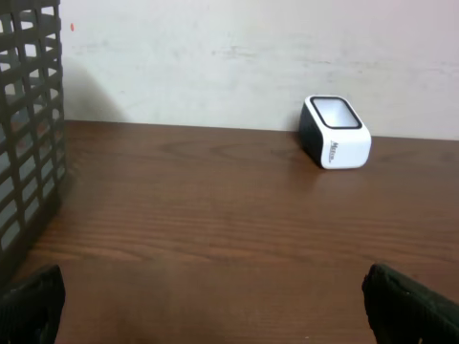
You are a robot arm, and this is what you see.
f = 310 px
width of the small white barcode scanner in scene ... 11 centimeters
the small white barcode scanner z-depth ... 48 centimeters
